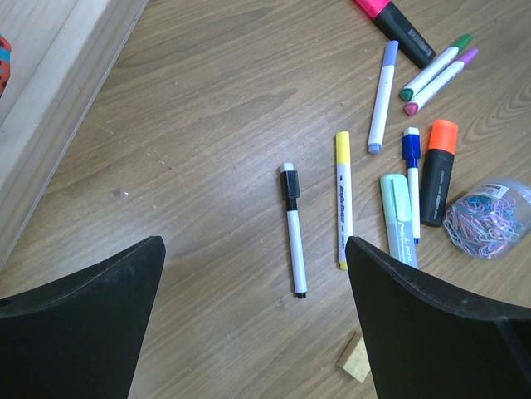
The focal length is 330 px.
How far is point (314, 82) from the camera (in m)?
0.306
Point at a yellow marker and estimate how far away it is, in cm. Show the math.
Pixel: (342, 211)
Endpoints: (343, 131), (346, 269)
Apparent size = √((346 − 343)² + (269 − 131)²) = 138 px
Actual size ≈ 12.3 cm
Depth = focal length × actual size ÷ apparent size = 330 × 12.3 ÷ 138 = 29.4 cm
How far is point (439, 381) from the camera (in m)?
0.071
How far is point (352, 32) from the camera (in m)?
0.327
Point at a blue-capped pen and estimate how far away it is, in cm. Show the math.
Pixel: (411, 135)
Endpoints: (410, 127), (416, 242)
Apparent size = √((416 − 410)² + (242 − 127)²) = 115 px
Actual size ≈ 11.0 cm
Depth = focal length × actual size ÷ apparent size = 330 × 11.0 ÷ 115 = 31.6 cm
